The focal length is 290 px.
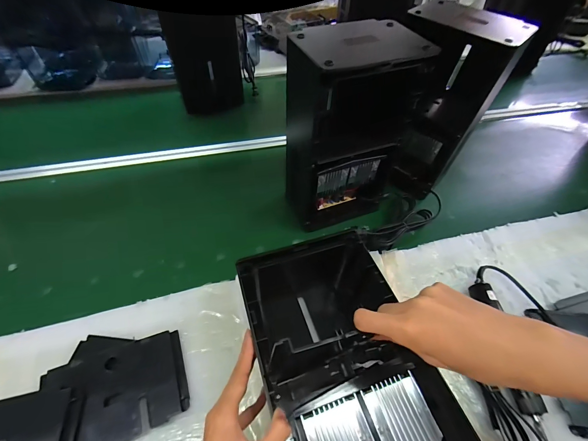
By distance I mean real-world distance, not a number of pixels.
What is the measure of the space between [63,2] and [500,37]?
4.649ft

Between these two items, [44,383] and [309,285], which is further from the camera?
[309,285]

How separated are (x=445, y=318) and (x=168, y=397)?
0.393 metres

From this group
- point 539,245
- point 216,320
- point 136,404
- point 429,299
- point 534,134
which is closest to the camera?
point 429,299

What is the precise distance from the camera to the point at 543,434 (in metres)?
0.406

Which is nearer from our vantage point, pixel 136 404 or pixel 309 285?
pixel 136 404

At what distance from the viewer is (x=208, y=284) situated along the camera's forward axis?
1.763 ft

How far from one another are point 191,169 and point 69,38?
0.846 m

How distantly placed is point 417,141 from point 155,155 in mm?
736

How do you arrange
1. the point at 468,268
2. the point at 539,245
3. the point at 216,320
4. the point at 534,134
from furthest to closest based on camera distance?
the point at 534,134, the point at 539,245, the point at 468,268, the point at 216,320

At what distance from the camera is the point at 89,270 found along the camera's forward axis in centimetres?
58.7

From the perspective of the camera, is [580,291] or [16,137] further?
[16,137]

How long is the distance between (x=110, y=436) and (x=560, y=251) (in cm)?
89.6

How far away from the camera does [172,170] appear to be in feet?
2.777

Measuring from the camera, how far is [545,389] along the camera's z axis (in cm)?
22.3

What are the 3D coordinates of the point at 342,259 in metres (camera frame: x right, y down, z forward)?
(0.081, 0.064, 0.478)

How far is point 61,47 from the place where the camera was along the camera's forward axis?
1.130 m

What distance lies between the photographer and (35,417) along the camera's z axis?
0.384m

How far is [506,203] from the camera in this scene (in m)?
0.721

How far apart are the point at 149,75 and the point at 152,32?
0.157m

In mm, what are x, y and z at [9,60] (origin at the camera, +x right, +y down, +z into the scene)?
(-1055, -592, 1073)

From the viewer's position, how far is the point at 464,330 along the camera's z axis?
0.236 m

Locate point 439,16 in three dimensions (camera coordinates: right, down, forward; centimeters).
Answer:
(26.6, -37.3, 52.9)
